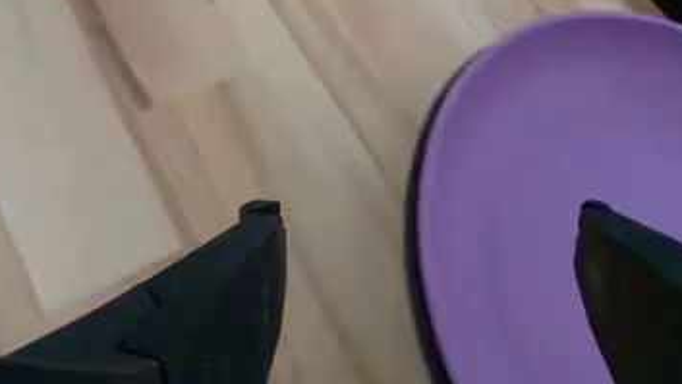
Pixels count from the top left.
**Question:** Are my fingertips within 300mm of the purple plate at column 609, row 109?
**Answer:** yes

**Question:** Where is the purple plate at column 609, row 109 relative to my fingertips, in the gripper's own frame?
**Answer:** right 91mm, down 37mm, forward 165mm

